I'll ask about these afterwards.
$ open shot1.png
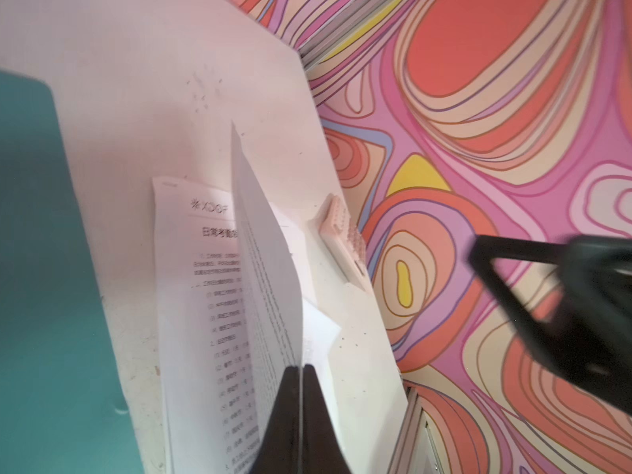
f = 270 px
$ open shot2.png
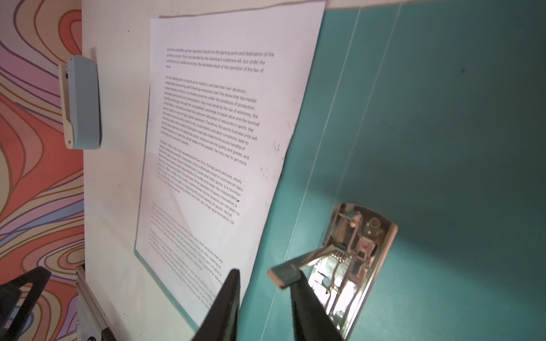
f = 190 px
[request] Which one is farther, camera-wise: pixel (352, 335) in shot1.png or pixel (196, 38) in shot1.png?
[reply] pixel (352, 335) in shot1.png
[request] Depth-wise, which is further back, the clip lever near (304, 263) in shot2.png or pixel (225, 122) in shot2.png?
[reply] pixel (225, 122) in shot2.png
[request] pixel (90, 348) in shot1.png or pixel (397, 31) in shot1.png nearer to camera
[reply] pixel (90, 348) in shot1.png
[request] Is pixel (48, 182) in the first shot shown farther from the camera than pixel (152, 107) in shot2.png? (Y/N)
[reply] N
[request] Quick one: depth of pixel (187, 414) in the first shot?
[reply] about 19.2 cm
